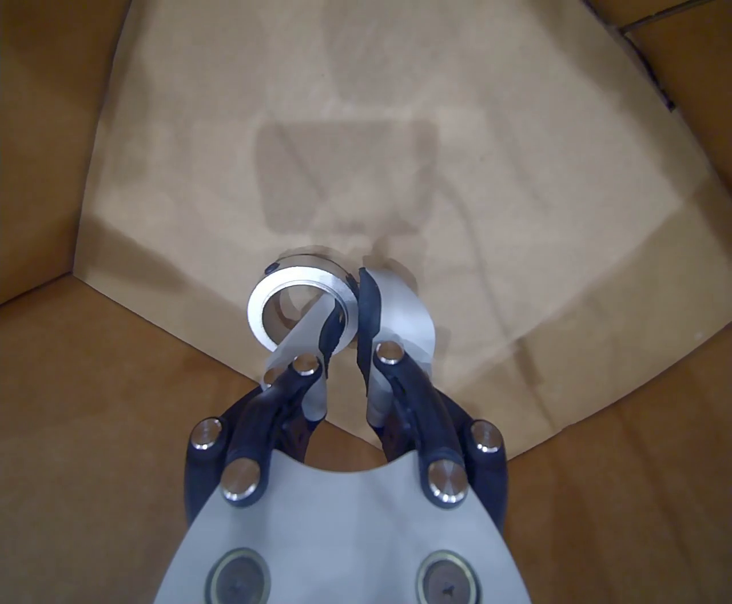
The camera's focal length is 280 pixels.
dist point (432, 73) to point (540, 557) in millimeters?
About 225 millimeters, straight-line.
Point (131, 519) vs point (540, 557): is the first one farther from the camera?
No
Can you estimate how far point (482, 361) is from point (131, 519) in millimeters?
Approximately 158 millimeters.
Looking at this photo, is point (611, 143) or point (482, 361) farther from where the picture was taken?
Point (482, 361) lies farther out.
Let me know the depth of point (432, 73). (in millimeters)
Around 83 millimeters.
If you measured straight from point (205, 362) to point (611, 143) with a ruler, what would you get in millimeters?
They're about 204 millimeters apart.
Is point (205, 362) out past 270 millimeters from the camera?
No
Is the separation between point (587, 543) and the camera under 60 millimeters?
No
